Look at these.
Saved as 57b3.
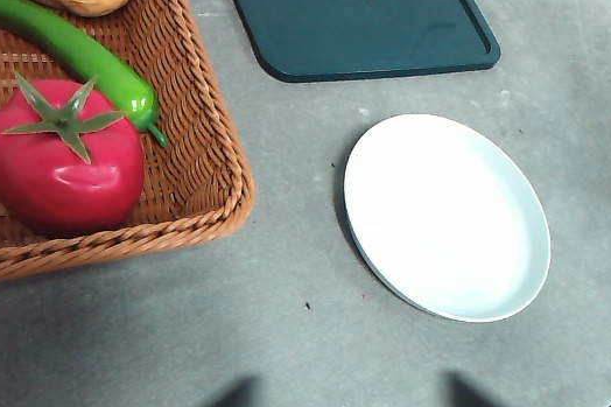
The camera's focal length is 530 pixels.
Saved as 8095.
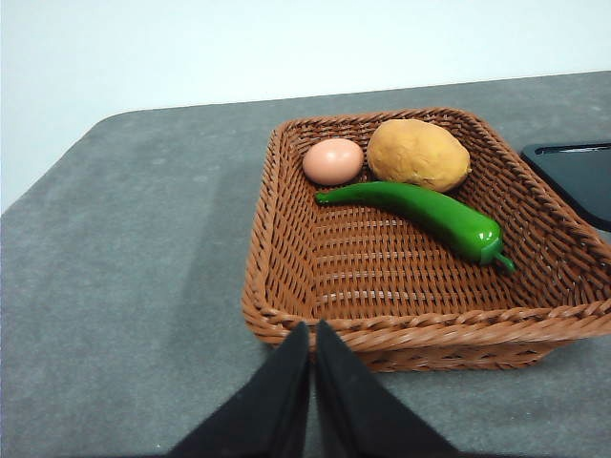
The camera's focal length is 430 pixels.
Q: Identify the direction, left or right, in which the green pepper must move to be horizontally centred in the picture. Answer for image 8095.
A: left
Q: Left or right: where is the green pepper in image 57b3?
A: left
